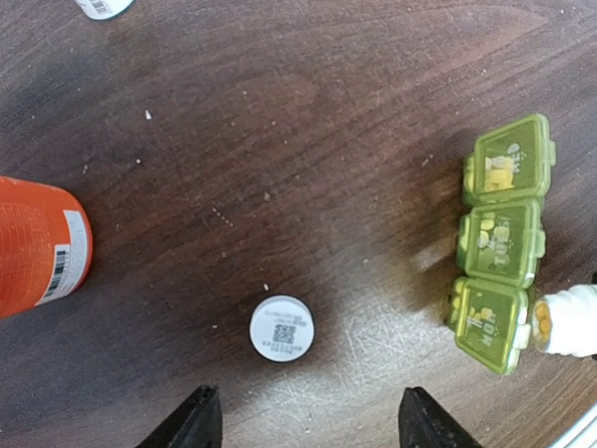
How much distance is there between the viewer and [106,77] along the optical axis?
136 mm

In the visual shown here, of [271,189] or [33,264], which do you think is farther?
[271,189]

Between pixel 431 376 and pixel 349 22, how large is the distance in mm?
179

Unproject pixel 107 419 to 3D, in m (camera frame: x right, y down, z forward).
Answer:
(-0.099, 0.099, 0.132)

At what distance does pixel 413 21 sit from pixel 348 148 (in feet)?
0.274

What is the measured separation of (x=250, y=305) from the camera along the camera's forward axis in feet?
0.454

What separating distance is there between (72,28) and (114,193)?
104 mm

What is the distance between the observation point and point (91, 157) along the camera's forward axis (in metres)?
0.135

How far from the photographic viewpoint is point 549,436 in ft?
0.487

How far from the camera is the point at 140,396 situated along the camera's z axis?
134 mm

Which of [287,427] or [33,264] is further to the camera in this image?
[287,427]

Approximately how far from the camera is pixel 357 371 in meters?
0.141

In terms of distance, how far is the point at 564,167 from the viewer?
0.152m

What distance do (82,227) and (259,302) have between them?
85 millimetres

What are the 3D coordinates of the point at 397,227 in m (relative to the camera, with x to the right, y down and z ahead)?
(0.044, 0.001, 0.144)

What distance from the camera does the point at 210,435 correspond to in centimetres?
7.9

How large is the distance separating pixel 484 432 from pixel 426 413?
4.84 inches

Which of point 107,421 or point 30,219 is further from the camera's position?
point 107,421

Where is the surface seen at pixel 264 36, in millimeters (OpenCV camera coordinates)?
(-16, -89, 142)

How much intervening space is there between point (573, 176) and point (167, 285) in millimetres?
230

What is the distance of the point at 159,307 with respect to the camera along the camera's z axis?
5.34 inches
